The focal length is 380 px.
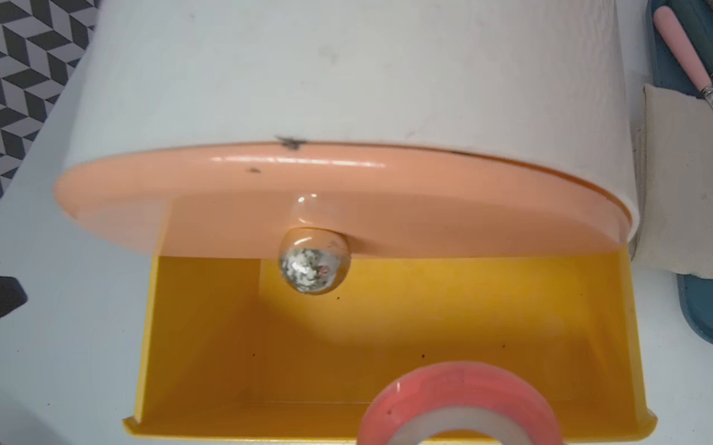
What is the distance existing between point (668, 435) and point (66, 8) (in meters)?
0.750

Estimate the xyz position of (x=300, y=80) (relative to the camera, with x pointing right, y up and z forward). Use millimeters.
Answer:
(-11, 28, 87)

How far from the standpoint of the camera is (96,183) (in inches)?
4.19

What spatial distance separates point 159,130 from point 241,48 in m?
0.025

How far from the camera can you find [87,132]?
10.7cm

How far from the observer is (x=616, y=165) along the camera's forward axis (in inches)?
3.83

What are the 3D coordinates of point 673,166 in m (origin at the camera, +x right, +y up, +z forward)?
(0.249, 0.043, 0.255)

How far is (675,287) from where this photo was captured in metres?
0.253

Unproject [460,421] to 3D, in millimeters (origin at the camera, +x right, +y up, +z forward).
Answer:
(22, -40, 74)

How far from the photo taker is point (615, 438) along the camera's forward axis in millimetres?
118

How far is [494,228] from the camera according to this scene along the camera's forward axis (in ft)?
0.338

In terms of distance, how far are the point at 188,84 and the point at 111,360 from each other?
40.6 cm

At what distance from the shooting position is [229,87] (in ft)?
0.299

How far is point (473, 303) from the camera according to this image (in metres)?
0.222

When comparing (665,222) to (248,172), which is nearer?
(248,172)

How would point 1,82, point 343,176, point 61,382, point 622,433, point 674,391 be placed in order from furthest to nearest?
1. point 1,82
2. point 61,382
3. point 674,391
4. point 622,433
5. point 343,176

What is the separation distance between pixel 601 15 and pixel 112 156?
13.8 cm

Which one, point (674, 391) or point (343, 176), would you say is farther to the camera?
point (674, 391)

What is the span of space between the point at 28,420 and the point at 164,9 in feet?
1.598

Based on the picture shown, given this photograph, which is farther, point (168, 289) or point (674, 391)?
point (674, 391)

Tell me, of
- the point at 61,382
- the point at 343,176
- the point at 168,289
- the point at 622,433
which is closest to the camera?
the point at 343,176

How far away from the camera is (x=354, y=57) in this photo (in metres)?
0.086

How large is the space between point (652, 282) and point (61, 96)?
678 mm
